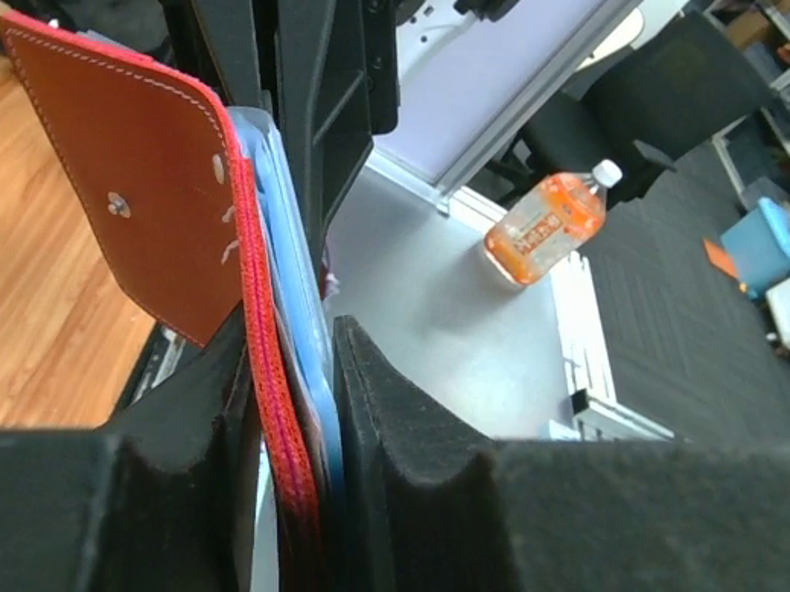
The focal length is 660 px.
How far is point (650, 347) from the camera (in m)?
2.690
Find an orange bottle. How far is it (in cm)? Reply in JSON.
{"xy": [548, 225], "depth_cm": 85.6}
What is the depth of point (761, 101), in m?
2.226
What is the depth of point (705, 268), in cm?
350.6
